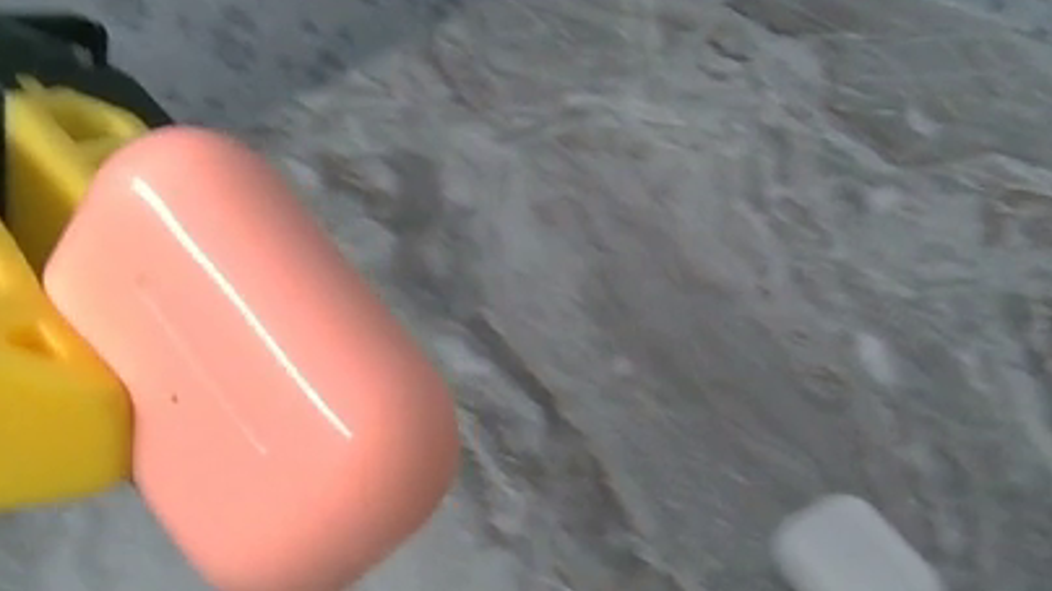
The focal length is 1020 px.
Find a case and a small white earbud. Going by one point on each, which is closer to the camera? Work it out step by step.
Case: at (256, 365), depth ~ 11.6 cm
Small white earbud: at (858, 574), depth ~ 36.9 cm
Comparison: 11.6 < 36.9
Answer: case
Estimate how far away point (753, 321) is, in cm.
49.1
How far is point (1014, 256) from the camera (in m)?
0.483
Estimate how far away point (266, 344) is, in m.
0.115
